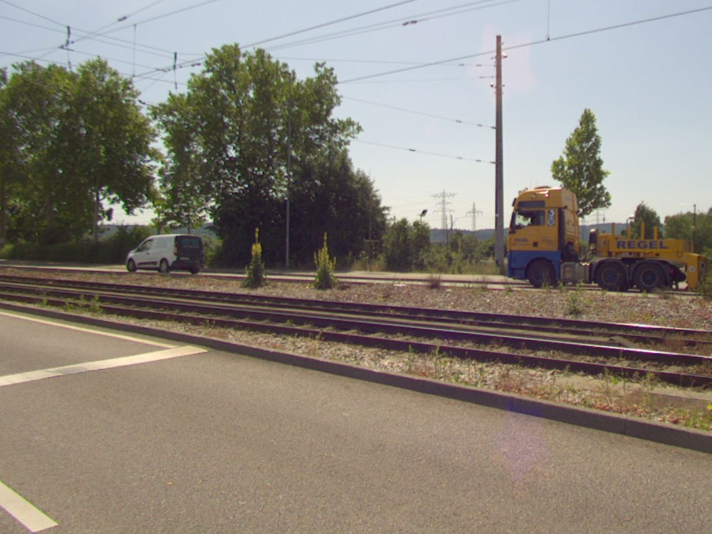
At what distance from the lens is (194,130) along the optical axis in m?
45.6

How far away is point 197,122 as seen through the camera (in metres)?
42.4

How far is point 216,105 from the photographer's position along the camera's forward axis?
4410cm

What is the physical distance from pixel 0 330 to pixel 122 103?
169 feet

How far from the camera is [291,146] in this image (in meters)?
47.5

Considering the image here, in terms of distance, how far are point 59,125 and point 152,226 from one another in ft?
84.7

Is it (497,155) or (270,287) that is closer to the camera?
(270,287)

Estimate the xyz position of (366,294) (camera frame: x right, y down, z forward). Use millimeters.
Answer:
(329, 758, 19493)

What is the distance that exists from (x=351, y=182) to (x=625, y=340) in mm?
34087

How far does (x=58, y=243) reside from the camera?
64799 mm

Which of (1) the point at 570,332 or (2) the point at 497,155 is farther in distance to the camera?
(2) the point at 497,155

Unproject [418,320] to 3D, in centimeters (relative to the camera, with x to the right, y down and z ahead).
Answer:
(118, 96, 1256)

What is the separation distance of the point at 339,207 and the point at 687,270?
78.8 ft

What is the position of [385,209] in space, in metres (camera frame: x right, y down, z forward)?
(2.07, -3.80, 45.61)

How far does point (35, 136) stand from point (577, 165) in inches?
1739

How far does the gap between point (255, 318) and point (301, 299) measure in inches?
199

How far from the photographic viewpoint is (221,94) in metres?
48.6

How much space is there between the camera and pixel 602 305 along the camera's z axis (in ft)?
49.2

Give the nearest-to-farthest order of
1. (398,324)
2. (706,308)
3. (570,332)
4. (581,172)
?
(570,332)
(398,324)
(706,308)
(581,172)

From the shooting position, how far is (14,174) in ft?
202

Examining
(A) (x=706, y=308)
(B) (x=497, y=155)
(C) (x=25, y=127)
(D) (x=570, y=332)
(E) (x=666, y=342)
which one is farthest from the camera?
(C) (x=25, y=127)

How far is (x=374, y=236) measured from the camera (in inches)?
1816

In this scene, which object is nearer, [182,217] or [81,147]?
[182,217]
